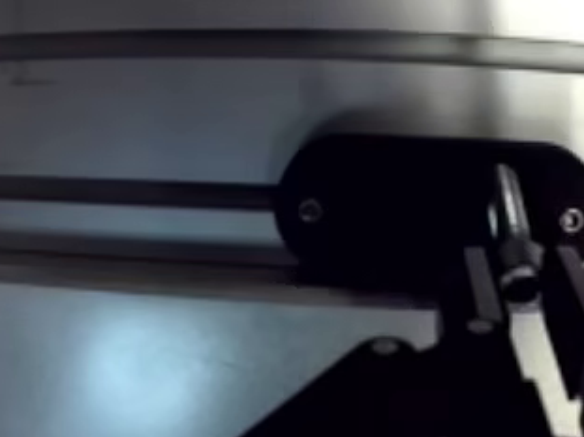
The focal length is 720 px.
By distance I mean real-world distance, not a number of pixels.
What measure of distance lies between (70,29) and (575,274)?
6.72 inches

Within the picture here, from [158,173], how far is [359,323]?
8.2cm

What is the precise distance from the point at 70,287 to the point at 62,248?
0.057 feet

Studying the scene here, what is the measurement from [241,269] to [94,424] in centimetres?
8.9

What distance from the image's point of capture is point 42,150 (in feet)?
0.786

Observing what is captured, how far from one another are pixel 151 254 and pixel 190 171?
3.4 centimetres

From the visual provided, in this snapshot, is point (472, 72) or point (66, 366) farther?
point (66, 366)

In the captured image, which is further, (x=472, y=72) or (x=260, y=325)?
(x=260, y=325)

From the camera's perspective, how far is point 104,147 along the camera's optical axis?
23.6 centimetres

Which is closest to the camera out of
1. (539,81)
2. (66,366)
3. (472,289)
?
(472,289)

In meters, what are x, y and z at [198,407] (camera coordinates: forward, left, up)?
(0.254, 0.035, -0.068)

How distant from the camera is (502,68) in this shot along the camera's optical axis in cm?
21.0

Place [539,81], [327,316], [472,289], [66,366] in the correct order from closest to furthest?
1. [472,289]
2. [539,81]
3. [327,316]
4. [66,366]

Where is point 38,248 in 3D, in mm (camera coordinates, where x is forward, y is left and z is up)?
(254, 94, -11)

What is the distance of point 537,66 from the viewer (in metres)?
0.210

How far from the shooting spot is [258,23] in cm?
21.4

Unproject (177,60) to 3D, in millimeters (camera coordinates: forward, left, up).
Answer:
(223, 37, 49)

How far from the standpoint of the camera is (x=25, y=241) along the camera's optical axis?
25.4cm

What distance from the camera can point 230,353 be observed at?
0.243 meters

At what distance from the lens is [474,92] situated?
213 millimetres

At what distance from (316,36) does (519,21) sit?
6.2 cm

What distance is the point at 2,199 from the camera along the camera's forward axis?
0.250m

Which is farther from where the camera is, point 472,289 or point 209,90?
point 209,90
